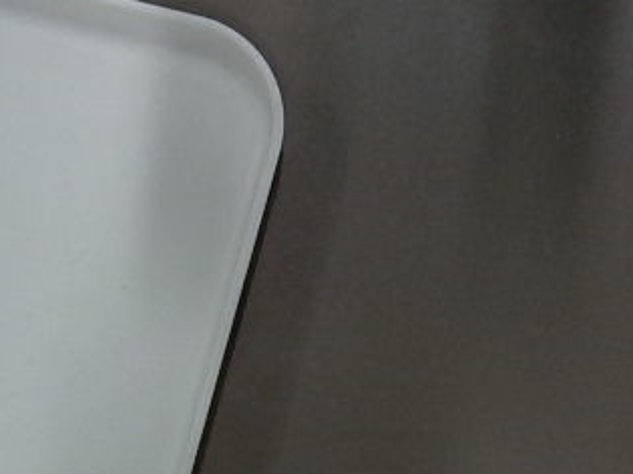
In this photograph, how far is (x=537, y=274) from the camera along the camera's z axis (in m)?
0.283

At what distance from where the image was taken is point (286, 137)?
0.963 feet

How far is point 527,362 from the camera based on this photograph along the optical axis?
11.04 inches

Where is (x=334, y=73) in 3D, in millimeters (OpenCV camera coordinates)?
(6, -52, 294)

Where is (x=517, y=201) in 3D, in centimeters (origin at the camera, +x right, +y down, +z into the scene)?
(6.2, -1.1, 28.5)

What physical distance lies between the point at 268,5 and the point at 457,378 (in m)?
0.132

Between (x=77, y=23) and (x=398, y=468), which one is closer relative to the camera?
(x=398, y=468)

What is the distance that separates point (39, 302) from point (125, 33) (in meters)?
0.091

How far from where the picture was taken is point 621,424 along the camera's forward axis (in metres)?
0.276

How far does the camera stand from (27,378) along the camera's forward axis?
29.2cm

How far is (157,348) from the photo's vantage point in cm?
28.9

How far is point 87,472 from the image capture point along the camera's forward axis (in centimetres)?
28.7

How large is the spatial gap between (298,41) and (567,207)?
0.325 ft

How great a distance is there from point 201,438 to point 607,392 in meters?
0.124

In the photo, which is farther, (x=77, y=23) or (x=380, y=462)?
(x=77, y=23)

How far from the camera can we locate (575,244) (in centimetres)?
28.2

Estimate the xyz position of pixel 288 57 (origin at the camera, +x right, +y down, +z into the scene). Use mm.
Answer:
(-9, -57, 296)

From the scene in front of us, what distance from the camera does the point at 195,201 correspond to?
0.961 ft

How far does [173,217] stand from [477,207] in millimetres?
95

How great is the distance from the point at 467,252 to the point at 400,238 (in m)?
0.021
